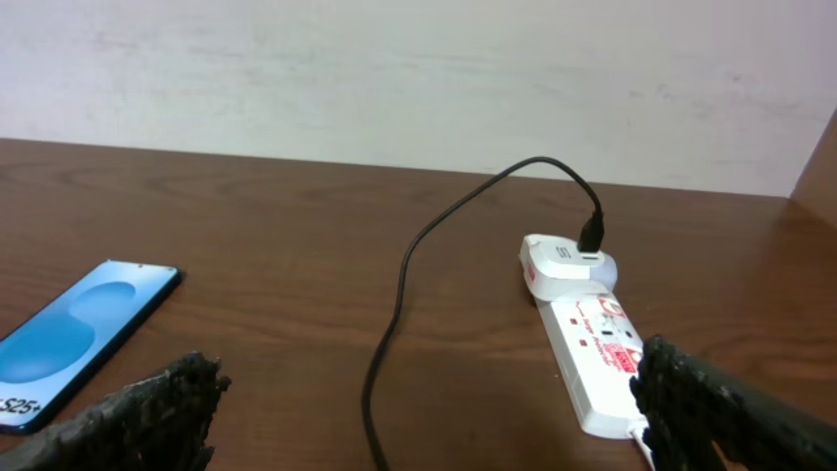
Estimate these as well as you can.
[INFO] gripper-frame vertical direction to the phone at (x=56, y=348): down
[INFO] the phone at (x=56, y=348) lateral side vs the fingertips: left
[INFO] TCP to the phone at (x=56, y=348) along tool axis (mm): 151
